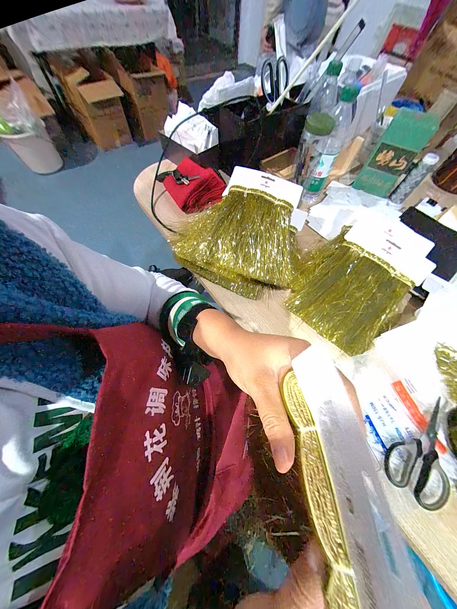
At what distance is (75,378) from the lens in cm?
16.1

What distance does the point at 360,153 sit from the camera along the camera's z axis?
0.634m

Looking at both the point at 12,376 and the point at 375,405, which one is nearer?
the point at 12,376

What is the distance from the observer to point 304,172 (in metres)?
0.462

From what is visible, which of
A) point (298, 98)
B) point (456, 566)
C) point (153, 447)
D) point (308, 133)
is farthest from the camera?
point (298, 98)

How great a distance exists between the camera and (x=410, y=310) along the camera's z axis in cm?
42.0

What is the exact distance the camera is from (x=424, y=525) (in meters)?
0.258

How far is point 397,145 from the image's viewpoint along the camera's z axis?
1.564ft

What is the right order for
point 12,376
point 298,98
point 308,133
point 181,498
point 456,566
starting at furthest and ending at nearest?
point 298,98 > point 308,133 > point 456,566 > point 181,498 > point 12,376

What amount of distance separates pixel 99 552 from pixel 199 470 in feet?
0.606

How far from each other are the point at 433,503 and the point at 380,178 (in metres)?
0.706

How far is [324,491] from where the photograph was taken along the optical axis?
125 mm

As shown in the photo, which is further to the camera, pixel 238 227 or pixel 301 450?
pixel 238 227

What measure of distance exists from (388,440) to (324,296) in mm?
247

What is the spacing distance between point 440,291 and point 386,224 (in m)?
0.183

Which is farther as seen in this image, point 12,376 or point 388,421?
point 388,421

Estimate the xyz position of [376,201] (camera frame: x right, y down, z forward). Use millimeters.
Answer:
(422, -295, 547)

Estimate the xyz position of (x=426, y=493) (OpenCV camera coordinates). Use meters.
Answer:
(0.276, 0.264, 0.268)

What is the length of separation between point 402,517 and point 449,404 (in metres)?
0.178

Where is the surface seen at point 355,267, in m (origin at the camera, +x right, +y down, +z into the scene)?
(0.249, -0.073, 0.377)

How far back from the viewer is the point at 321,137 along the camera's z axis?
42.8cm

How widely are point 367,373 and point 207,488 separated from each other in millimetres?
333

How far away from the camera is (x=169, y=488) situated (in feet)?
0.660
